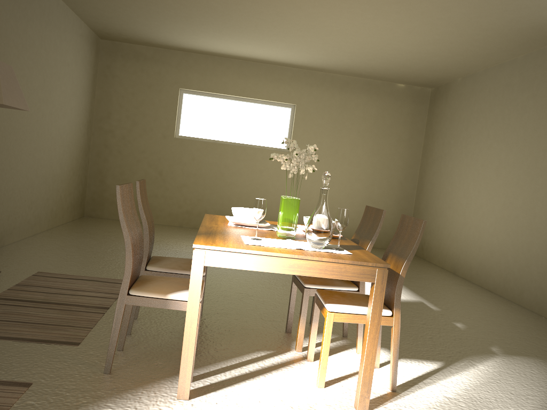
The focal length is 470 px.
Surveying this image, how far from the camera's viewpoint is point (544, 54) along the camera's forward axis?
550 centimetres

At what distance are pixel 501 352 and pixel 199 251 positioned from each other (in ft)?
8.90

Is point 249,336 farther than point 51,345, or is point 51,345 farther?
point 249,336

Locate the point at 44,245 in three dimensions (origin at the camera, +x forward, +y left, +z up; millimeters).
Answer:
(5506, 2660, -469)

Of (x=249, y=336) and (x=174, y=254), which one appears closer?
(x=249, y=336)

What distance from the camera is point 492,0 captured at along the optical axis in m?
4.38

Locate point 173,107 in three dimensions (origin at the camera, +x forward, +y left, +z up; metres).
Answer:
(8.11, 1.71, 1.68)

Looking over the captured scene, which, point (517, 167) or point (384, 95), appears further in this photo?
point (384, 95)

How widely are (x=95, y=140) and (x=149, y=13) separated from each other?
9.00 feet

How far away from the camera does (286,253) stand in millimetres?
2372

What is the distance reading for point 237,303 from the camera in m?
4.14

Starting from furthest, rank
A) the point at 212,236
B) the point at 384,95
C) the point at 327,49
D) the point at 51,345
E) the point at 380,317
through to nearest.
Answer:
the point at 384,95 → the point at 327,49 → the point at 51,345 → the point at 212,236 → the point at 380,317

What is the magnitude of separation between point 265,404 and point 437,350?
1.71 meters

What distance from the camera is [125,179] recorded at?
320 inches

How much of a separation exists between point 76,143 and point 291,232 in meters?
5.48

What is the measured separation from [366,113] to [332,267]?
21.4ft

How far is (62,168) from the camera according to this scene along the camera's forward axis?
6769 millimetres

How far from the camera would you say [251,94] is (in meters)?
8.21

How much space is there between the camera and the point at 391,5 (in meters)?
4.80

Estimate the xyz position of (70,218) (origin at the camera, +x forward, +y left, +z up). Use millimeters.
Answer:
(7396, 3165, -204)

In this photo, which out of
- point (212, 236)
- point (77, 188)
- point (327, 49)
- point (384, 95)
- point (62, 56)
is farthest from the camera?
point (384, 95)

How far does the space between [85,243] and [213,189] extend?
2.82 metres

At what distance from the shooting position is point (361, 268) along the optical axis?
2406mm
